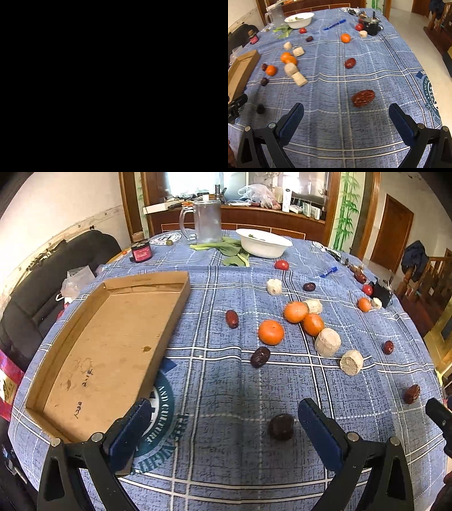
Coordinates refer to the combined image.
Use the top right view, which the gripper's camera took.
To grasp the wrinkled red date at (363, 98), the gripper must open about three centimetres.
Of the black pot at (371, 25) and the wrinkled red date at (363, 98), the one sitting further away is the black pot.
